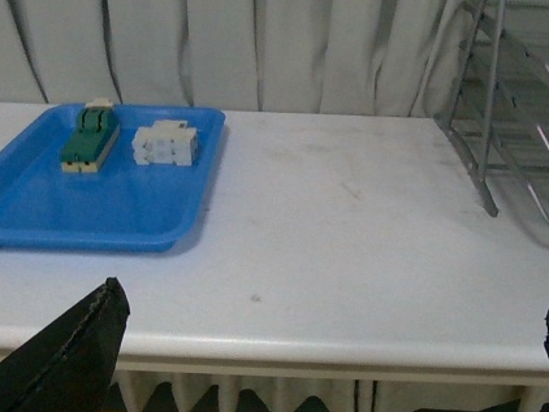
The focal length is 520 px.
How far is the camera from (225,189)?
0.63 m

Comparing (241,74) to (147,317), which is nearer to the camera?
(147,317)

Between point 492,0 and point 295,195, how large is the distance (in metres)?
0.34

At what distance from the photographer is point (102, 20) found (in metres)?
0.74

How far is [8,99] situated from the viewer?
83.0cm

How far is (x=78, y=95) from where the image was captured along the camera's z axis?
81.3cm

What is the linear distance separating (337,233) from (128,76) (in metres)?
0.44

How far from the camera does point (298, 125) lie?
2.568ft

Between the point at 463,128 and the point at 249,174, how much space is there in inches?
12.73

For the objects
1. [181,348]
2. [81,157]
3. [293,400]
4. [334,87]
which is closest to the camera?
[181,348]

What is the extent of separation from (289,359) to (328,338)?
3.7 centimetres

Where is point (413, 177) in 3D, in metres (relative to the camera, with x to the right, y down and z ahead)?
(0.177, -0.037, 0.661)

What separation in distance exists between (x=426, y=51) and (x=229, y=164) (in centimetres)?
32.8

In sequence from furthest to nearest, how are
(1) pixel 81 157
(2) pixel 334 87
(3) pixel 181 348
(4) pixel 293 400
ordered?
(4) pixel 293 400 > (2) pixel 334 87 > (1) pixel 81 157 > (3) pixel 181 348

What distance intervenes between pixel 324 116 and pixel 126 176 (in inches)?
12.83

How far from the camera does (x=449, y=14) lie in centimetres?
69.2

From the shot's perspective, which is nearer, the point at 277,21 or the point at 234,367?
the point at 234,367

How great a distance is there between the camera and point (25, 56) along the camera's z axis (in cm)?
77.3

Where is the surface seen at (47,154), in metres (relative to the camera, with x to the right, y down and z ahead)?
(-0.302, -0.069, 0.690)

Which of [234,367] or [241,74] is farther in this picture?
[241,74]

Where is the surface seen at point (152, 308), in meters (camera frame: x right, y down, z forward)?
(-0.107, 0.090, 0.464)

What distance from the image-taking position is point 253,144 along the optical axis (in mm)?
726

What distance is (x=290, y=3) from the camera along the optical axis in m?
0.71
